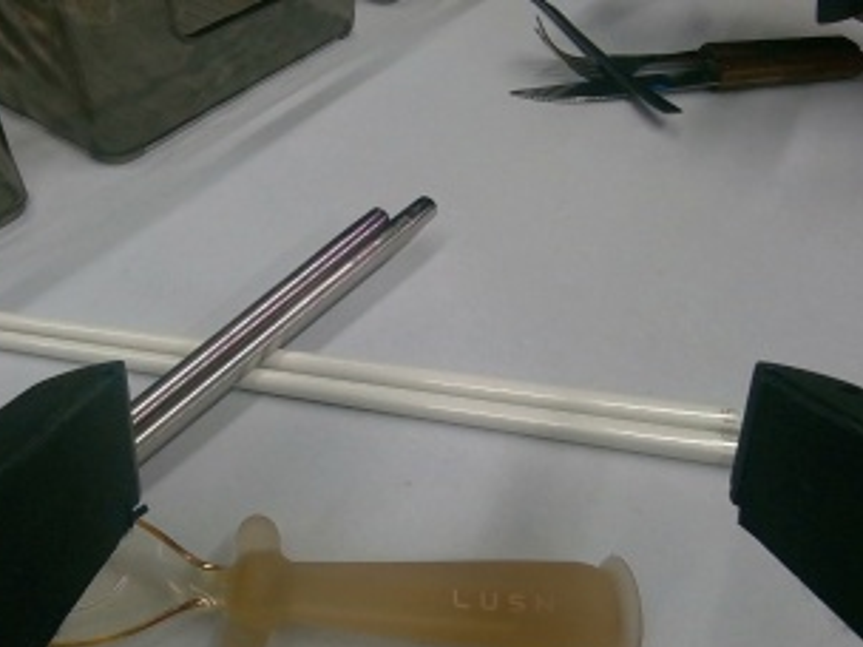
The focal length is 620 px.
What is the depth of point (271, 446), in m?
0.149
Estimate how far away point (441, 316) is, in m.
0.184
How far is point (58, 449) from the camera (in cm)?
6.8
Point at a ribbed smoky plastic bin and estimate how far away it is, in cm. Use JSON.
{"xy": [112, 69], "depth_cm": 18.8}
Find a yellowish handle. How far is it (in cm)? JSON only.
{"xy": [529, 608], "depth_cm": 11.9}
